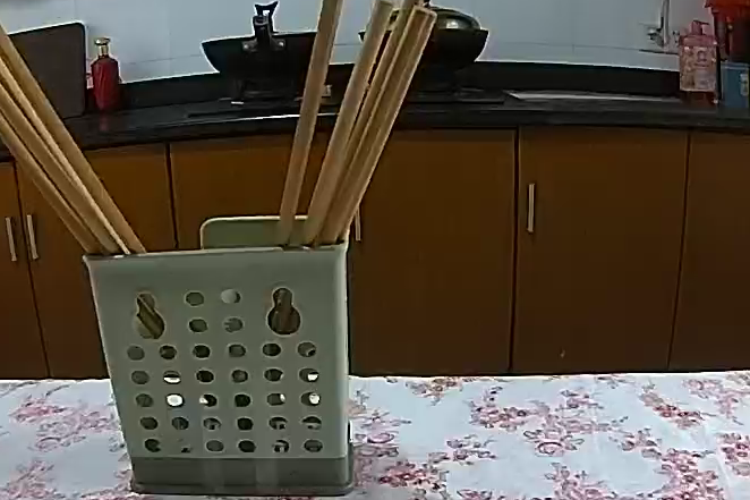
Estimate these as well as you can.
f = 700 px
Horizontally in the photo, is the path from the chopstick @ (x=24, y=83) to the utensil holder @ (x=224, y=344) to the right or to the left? Right
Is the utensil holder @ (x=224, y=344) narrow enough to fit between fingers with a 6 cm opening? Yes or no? No
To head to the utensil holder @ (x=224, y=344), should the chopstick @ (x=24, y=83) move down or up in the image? Down
